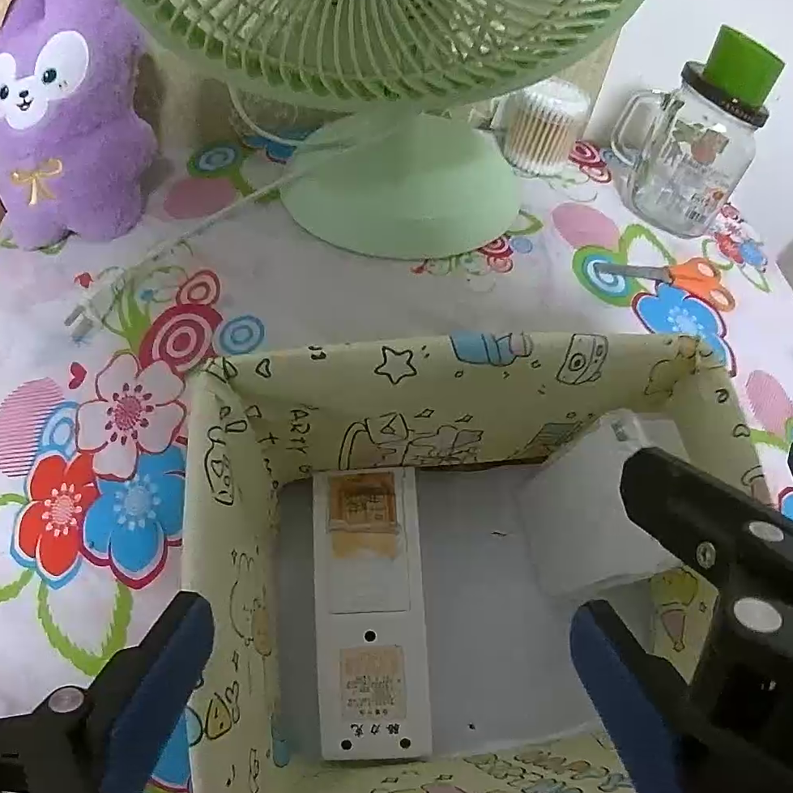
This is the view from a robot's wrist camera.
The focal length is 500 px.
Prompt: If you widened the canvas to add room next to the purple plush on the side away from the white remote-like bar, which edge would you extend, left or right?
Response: left

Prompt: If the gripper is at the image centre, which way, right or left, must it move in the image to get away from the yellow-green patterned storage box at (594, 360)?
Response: left

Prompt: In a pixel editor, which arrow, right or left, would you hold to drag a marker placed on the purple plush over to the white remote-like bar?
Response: right

